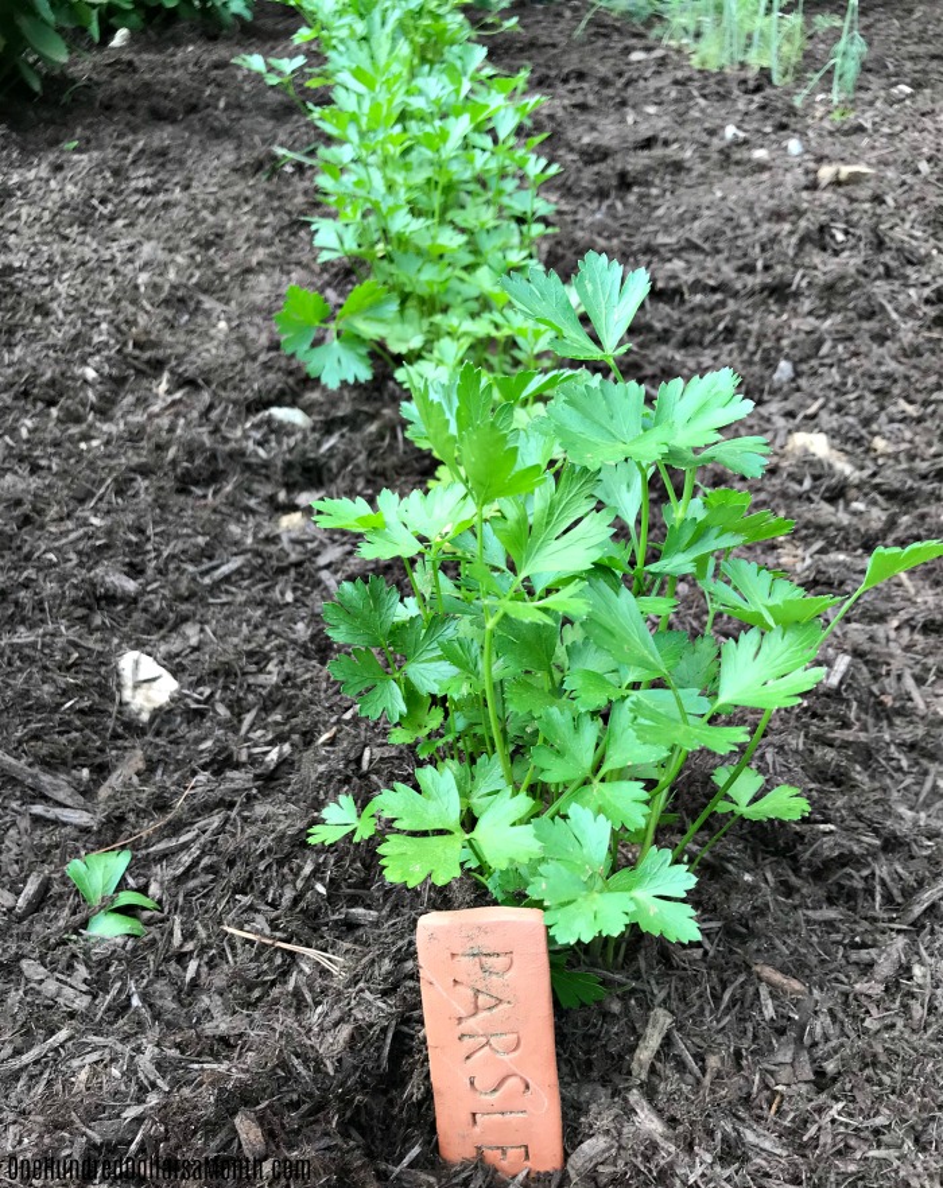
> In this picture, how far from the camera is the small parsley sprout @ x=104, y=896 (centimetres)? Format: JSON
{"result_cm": 72.3}
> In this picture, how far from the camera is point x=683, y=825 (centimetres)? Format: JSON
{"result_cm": 74.2}
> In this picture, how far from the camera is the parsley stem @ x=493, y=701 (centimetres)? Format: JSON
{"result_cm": 61.0}
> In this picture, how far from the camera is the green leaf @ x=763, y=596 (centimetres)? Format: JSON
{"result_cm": 60.5}
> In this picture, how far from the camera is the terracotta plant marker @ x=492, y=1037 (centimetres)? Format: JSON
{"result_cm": 59.8}
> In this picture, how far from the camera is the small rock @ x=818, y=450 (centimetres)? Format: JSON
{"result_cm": 103.8}
